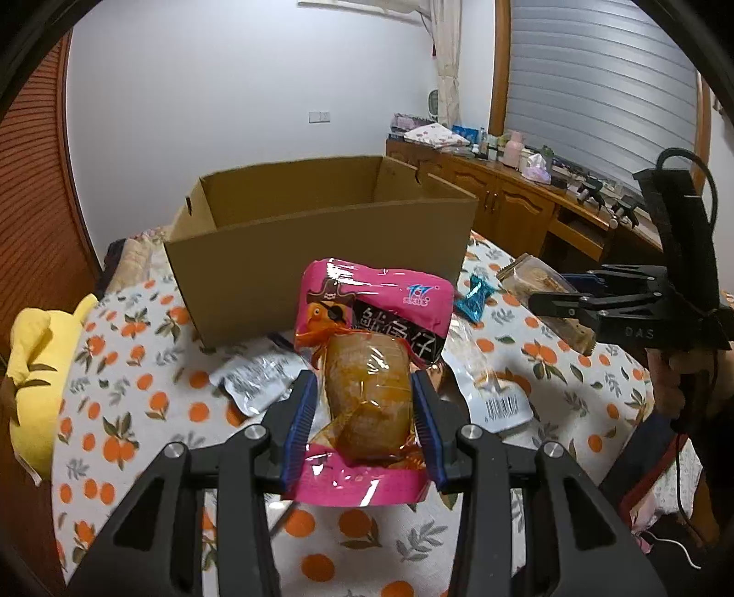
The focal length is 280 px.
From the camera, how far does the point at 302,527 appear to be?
136mm

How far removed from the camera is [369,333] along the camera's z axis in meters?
0.118

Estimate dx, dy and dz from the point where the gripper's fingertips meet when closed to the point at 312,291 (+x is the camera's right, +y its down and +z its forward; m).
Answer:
(-0.024, -0.041, 0.001)

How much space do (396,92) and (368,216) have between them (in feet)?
7.585

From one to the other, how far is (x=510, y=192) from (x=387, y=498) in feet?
5.031

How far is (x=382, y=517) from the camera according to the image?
0.146 m

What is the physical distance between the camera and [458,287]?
0.350 m

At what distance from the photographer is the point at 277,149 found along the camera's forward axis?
1.754 meters

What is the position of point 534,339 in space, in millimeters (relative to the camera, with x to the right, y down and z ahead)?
(195, 40, 280)

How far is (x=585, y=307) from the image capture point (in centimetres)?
14.8

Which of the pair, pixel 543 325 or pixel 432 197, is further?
pixel 432 197

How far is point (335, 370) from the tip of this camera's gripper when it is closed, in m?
0.026

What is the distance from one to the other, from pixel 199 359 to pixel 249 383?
0.079 metres

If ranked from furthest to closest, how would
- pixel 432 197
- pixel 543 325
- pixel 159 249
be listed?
pixel 159 249
pixel 432 197
pixel 543 325

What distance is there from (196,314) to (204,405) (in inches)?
3.15

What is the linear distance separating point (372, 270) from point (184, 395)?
0.666 ft

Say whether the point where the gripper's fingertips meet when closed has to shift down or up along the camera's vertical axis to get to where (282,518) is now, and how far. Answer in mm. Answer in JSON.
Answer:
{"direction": "down", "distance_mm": 105}

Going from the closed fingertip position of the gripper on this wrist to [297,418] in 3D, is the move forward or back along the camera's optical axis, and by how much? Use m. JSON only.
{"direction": "back", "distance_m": 0.047}

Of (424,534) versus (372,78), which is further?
(372,78)

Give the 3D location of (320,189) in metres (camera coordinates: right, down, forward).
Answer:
(-0.070, -0.184, 0.422)

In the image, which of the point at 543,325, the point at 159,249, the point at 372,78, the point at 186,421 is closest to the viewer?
the point at 186,421

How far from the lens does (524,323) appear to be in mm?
301

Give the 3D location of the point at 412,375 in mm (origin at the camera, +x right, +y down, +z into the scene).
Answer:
(20, 29, 113)

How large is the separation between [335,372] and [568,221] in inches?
56.99

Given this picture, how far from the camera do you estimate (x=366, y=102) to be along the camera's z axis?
1789 mm

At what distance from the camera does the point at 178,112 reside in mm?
1217

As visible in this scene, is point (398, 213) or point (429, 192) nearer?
point (398, 213)
